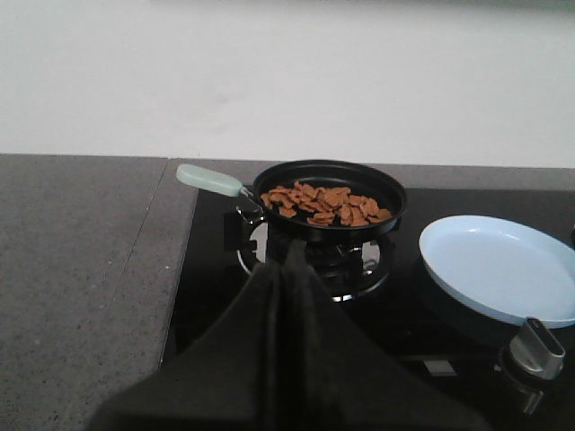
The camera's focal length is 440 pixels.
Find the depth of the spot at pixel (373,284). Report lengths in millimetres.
approx. 459 millimetres

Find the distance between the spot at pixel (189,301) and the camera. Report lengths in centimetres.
approx. 43.5 centimetres

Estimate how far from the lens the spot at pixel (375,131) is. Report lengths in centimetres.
approx. 74.9 centimetres

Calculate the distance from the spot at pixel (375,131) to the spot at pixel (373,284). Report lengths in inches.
approx. 14.1 inches

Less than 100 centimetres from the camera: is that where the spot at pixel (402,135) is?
yes

